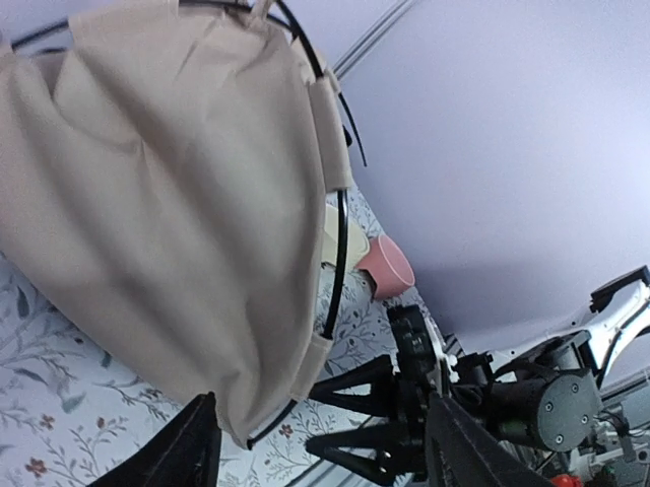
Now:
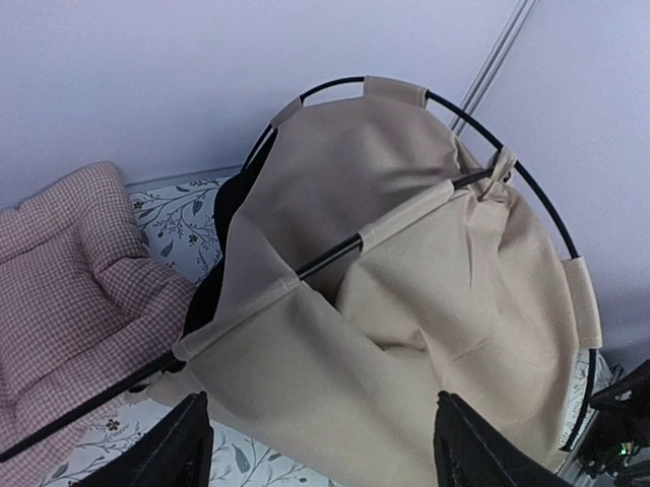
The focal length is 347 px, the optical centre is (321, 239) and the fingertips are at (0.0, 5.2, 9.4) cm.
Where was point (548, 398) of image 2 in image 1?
[297, 257]
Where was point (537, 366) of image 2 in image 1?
[273, 203]
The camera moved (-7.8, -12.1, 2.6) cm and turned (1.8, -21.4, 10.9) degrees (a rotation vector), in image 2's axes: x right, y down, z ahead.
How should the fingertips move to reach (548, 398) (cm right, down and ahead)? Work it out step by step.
Match in image 1: (297, 257)
Lens distortion: too large to triangulate
Estimated depth ~ 21.4 cm
Right of the camera ~ 18.0 cm
Down from the camera ~ 12.6 cm
From the fingertips = (right, down, depth) - fingertips = (18.0, 12.6, 21.4) - (0.0, 5.2, 9.4) = (18.0, 7.4, 12.0) cm
Between the fingers? no
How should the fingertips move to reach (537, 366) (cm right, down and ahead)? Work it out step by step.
Match in image 1: (273, 203)
Lens distortion: too large to triangulate
Estimated depth ~ 21.0 cm
Right of the camera ~ 15.9 cm
Down from the camera ~ 9.4 cm
From the fingertips = (right, down, depth) - fingertips = (15.9, 9.4, 21.0) - (0.0, 5.2, 9.4) = (15.9, 4.2, 11.6) cm
Between the fingers? no
